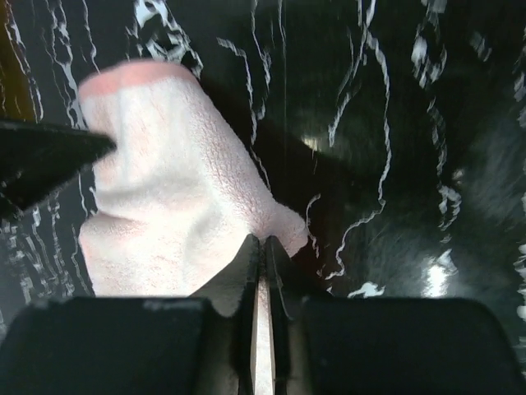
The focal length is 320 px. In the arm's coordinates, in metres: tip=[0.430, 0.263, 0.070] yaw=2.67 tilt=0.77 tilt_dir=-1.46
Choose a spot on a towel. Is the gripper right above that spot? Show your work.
Towel: at (182, 195)
Going straight down, the gripper lands at: (287, 225)
Offset right in the picture: about -0.081 m
Offset up in the picture: about 0.006 m
Picture right, in the arm's axes = (cos(yaw), sin(yaw)) = (cos(2.67), sin(2.67)) = (-0.891, 0.454)
Picture up, in the arm's axes = (-sin(yaw), cos(yaw)) = (-0.454, -0.891)
Move = offset right * picture right + offset up * picture up = -0.081 * (-0.891, 0.454) + 0.006 * (-0.454, -0.891) = (0.069, -0.042) m
Target = tip + move = (0.430, 0.263) + (0.069, -0.042) = (0.499, 0.221) m
Length of the move = sqrt(0.069^2 + (-0.042)^2) = 0.081 m
Lined up (within 0.02 m)? 0.081 >= 0.02, so no
